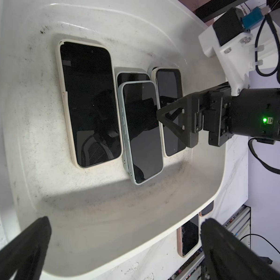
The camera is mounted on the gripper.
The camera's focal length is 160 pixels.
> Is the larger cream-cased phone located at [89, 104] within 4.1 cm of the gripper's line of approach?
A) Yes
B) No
B) No
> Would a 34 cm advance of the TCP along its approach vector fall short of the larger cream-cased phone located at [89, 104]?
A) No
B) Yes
A) No
